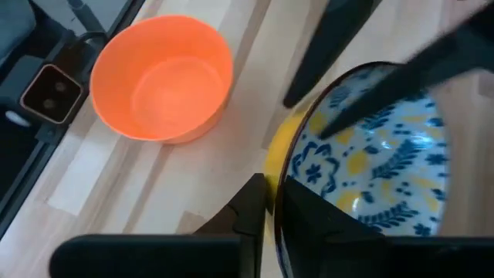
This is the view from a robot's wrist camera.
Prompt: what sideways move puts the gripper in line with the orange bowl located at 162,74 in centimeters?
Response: 9.5 cm left

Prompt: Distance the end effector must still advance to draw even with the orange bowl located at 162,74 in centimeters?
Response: Around 16.1 cm

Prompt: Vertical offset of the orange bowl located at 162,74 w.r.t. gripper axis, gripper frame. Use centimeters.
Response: 3.1 cm up

